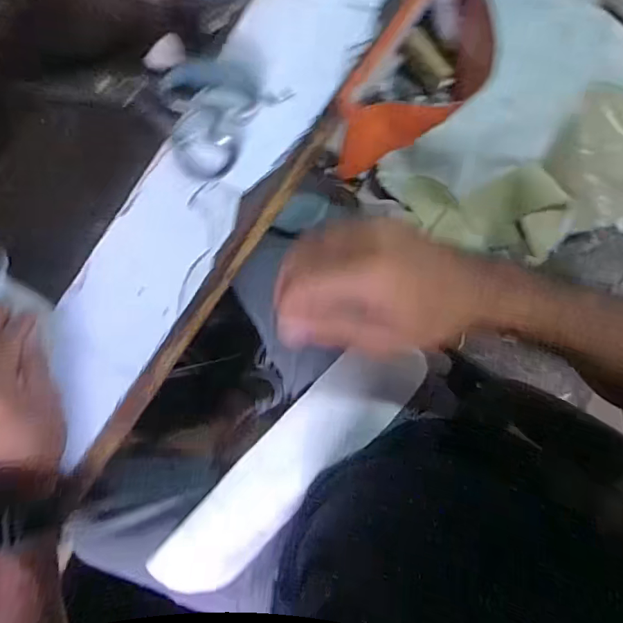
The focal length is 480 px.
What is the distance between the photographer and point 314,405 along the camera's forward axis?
582 mm

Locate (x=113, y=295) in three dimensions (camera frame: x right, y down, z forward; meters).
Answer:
(-0.170, -0.014, 0.408)

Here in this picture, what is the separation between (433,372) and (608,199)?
0.72 m

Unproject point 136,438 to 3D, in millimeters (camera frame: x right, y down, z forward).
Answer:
(-370, 268, 1002)

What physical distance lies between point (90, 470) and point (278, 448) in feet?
0.78

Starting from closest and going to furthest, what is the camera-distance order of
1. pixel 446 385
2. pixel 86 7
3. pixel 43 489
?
pixel 43 489 → pixel 86 7 → pixel 446 385

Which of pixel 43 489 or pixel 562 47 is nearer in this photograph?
pixel 43 489

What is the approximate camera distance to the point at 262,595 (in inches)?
23.27

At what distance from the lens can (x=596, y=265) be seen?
107.9 cm

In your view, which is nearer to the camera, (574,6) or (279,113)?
(279,113)

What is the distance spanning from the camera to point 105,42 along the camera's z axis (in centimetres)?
44.4

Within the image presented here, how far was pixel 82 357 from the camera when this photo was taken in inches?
16.31

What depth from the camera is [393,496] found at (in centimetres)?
56.1

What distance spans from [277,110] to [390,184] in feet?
2.27

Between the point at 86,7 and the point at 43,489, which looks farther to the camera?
the point at 86,7

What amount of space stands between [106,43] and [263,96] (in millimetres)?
178

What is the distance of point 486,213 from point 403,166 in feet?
0.69

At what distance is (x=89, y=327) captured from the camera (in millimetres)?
411

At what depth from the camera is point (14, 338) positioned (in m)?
0.40

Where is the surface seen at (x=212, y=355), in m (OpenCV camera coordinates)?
(-0.232, 0.103, 1.112)

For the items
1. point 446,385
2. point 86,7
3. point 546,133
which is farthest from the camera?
point 546,133

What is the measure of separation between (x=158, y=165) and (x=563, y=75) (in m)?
0.97

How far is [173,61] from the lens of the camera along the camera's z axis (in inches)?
15.24
